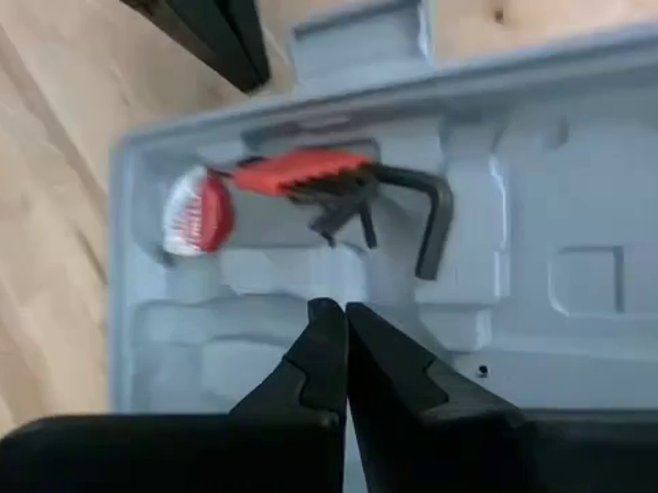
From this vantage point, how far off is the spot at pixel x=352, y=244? Maybe 13.8 cm.
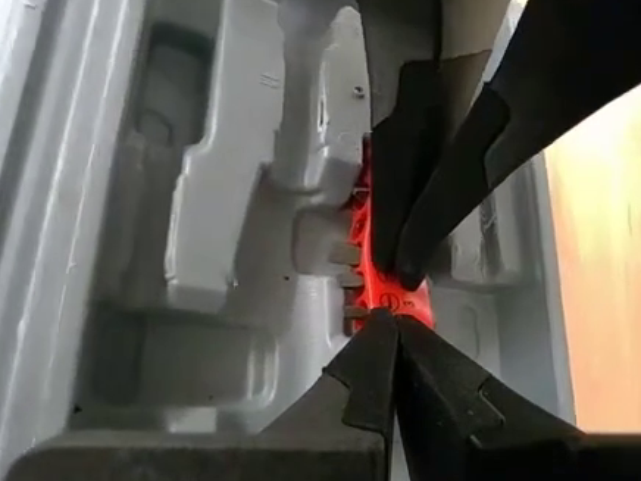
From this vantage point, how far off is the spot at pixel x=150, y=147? Maybe 12.5 cm.
